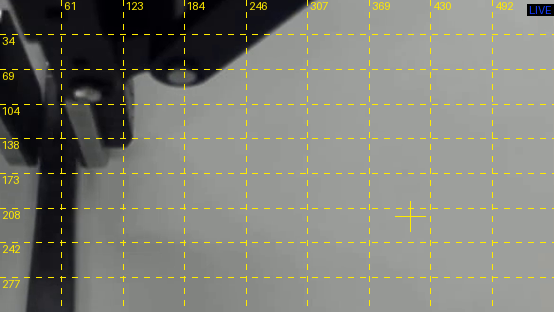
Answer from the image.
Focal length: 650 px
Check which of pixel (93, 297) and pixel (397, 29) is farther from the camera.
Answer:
It would be pixel (397, 29).
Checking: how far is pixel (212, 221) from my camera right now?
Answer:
Roughly 16.4 cm.
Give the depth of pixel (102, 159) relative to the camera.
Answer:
That's 15.5 cm.
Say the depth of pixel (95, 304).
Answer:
Looks like 15.2 cm.
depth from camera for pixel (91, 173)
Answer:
It's roughly 16.2 cm from the lens.
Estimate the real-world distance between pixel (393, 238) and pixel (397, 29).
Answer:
Around 5.9 cm.
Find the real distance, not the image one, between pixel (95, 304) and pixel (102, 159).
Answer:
Estimated: 3.6 cm.
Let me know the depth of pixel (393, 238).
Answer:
Depth: 17.1 cm.
